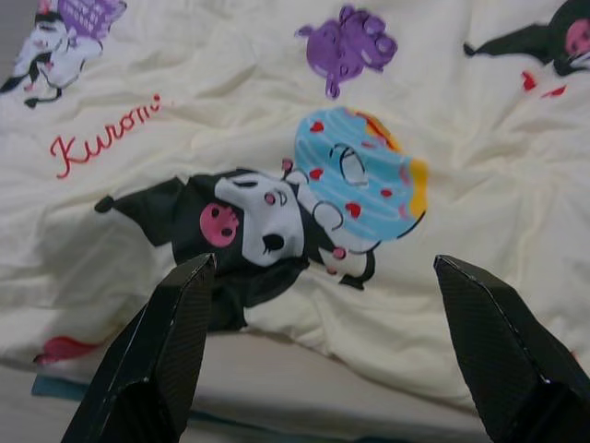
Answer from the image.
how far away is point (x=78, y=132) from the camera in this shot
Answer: Estimated at 40.2 centimeters.
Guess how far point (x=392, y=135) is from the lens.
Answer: Roughly 36.4 centimeters from the viewpoint.
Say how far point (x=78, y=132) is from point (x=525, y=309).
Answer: Just about 44.1 centimeters.
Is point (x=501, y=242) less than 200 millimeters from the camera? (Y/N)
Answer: N
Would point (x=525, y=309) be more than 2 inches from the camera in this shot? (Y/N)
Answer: Y
